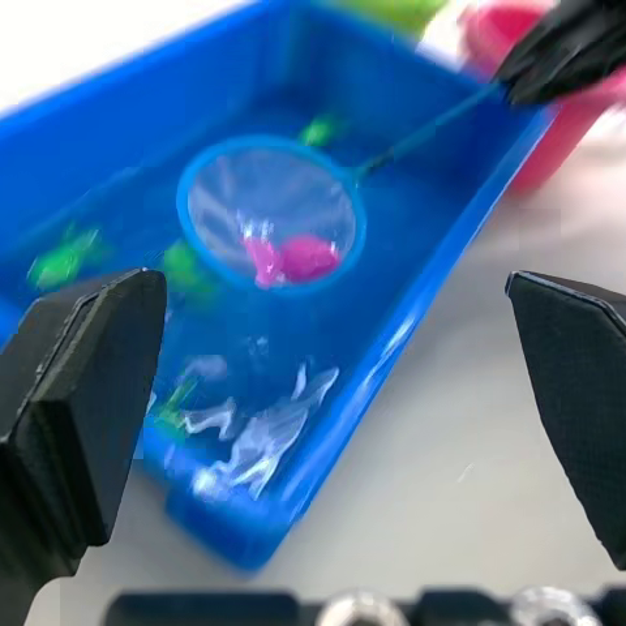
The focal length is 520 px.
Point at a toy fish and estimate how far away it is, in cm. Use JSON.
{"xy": [56, 268], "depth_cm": 22.8}
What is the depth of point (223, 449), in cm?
19.8
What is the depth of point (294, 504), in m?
0.147
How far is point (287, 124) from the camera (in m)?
0.345
